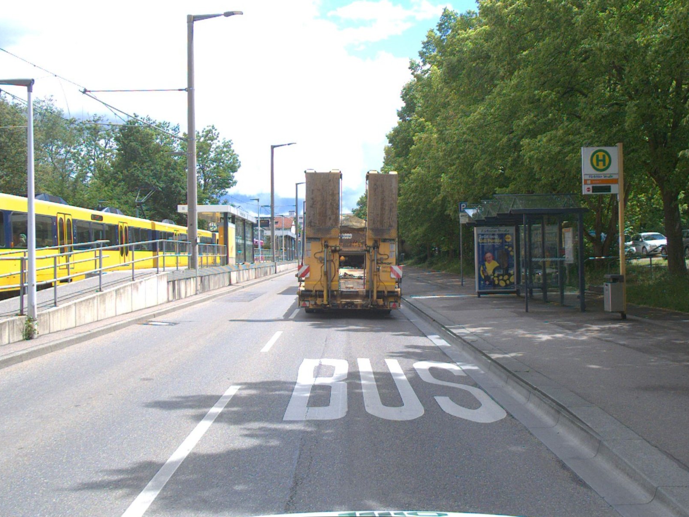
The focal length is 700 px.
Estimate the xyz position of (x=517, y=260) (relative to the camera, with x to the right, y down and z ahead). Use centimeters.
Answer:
(557, 7, 2234)

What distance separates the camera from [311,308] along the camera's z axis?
16727mm

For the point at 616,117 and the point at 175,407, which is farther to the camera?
the point at 616,117

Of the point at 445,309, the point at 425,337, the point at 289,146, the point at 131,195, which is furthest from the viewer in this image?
the point at 131,195

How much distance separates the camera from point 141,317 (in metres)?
16.0

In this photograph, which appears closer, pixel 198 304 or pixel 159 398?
pixel 159 398

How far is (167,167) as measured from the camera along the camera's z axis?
2462 inches

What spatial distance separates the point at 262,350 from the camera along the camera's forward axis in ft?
37.0

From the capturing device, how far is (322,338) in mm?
13247

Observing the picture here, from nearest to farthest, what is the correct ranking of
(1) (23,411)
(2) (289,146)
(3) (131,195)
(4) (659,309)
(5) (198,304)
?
(1) (23,411) < (4) (659,309) < (5) (198,304) < (2) (289,146) < (3) (131,195)

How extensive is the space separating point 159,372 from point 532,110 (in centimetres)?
1610

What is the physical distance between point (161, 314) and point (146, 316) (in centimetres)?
122

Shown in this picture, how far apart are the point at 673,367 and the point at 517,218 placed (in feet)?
37.4

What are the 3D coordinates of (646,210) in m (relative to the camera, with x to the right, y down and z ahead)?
(12.96, -1.94, 29.63)

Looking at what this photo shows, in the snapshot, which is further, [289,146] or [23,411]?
[289,146]

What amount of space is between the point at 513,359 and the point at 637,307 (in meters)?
8.51

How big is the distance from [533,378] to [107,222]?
2753 cm

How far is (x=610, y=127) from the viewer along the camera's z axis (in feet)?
54.0

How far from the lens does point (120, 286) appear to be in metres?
16.4

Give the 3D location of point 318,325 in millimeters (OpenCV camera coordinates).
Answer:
(-584, 1414, 15359)

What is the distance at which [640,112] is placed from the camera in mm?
15284

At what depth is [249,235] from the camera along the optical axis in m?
39.8

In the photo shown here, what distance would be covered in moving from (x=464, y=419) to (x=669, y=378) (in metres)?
2.61
